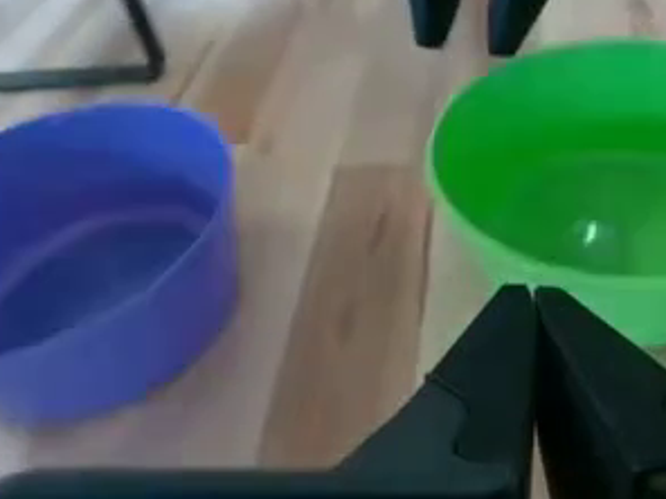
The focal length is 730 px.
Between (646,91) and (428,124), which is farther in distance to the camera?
(428,124)

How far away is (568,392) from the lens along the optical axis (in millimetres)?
78

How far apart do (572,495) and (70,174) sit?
0.815 feet

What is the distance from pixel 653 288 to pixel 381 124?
167 millimetres

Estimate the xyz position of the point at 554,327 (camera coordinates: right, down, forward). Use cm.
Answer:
(2.7, 1.0, 8.6)

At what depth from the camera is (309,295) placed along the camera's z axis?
0.251 metres

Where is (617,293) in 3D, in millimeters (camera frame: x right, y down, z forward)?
(70, 11, 172)

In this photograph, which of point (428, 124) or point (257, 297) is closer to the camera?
point (257, 297)

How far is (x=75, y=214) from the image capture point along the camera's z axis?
0.969 feet

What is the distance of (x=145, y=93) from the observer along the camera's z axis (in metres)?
0.372

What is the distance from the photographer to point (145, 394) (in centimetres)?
23.8

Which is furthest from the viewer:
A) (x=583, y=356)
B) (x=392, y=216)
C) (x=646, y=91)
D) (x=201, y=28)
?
(x=201, y=28)

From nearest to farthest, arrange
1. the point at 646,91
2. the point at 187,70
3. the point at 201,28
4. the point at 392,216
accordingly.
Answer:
the point at 646,91, the point at 392,216, the point at 187,70, the point at 201,28

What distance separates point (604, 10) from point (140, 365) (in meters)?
0.268

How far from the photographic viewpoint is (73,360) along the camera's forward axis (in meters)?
0.210

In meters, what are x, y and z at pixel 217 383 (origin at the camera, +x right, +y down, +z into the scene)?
(-0.033, 0.040, 0.235)

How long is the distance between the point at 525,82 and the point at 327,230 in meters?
0.089

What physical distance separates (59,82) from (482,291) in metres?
0.259

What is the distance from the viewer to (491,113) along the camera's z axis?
0.803 ft

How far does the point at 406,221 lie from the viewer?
267mm

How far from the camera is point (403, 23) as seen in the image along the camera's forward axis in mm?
372

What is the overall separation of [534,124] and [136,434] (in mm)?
162

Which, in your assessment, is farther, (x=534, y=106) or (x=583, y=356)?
(x=534, y=106)
